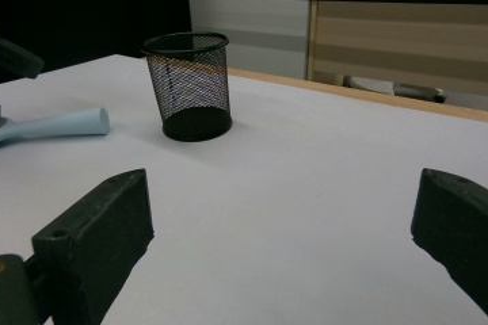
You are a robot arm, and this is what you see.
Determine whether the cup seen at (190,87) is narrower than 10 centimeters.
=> Yes
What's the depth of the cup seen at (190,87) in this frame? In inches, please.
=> 11.5 inches
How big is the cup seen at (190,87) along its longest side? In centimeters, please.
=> 12.6 centimeters
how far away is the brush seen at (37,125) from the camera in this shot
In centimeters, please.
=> 32.9 centimeters
